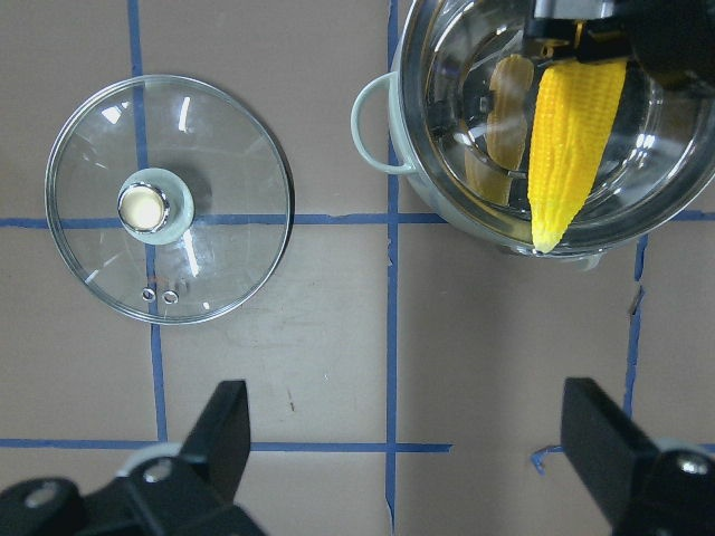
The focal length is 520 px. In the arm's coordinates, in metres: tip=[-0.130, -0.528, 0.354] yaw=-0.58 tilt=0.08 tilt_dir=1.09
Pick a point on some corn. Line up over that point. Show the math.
Corn: at (579, 95)
Where the gripper would land: (390, 258)
Gap right in the image ≈ 0.105 m
Gap up in the image ≈ 0.114 m
Image right, in the arm's axes = (cos(yaw), sin(yaw)) = (cos(-0.58), sin(-0.58)) = (0.836, -0.548)
Image up, in the arm's axes = (-sin(yaw), cos(yaw)) = (0.548, 0.836)
Move = gap right * image right + gap up * image up = 0.105 * (0.836, -0.548) + 0.114 * (0.548, 0.836) = (0.150, 0.038) m
New position = tip + move = (-0.130, -0.528) + (0.150, 0.038) = (0.020, -0.490) m
Length of the move = sqrt(0.150^2 + 0.038^2) = 0.155 m
Lined up already (within 0.02 m)? 0.155 >= 0.02, so no
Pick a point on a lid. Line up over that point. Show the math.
Lid: at (170, 187)
Where the gripper would land: (390, 258)
Gap right in the image ≈ -0.192 m
Gap up in the image ≈ 0.073 m
Image right, in the arm's axes = (cos(yaw), sin(yaw)) = (cos(-0.58), sin(-0.58)) = (0.836, -0.548)
Image up, in the arm's axes = (-sin(yaw), cos(yaw)) = (0.548, 0.836)
Move = gap right * image right + gap up * image up = -0.192 * (0.836, -0.548) + 0.073 * (0.548, 0.836) = (-0.121, 0.166) m
New position = tip + move = (-0.130, -0.528) + (-0.121, 0.166) = (-0.251, -0.362) m
Length of the move = sqrt((-0.121)^2 + 0.166^2) = 0.205 m
Lined up already (within 0.02 m)? 0.205 >= 0.02, so no
